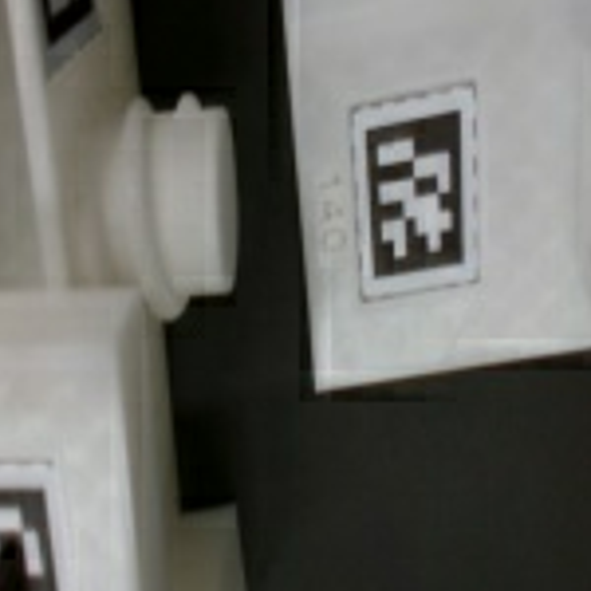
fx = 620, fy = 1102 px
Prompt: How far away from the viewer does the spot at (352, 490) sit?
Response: I'd say 0.167 meters.

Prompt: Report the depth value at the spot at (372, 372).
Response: The spot at (372, 372) sits about 0.144 meters away.

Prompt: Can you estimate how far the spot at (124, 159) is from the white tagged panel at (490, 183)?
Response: Estimated: 0.075 meters.

